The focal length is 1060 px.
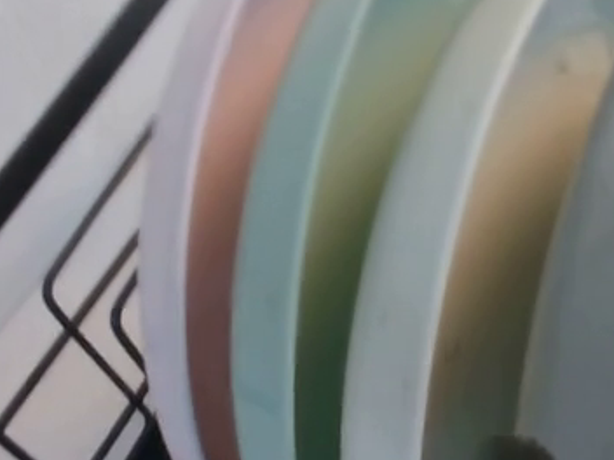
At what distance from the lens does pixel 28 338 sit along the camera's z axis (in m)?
0.50

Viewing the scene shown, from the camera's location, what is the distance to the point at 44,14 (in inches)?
18.37

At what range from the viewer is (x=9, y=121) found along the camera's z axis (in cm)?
46.2

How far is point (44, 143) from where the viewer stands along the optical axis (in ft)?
1.10

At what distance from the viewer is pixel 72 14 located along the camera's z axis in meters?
0.47

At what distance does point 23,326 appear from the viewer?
0.51 metres

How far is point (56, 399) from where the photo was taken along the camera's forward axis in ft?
1.57

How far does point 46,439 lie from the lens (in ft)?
1.53

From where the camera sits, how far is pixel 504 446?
109 mm
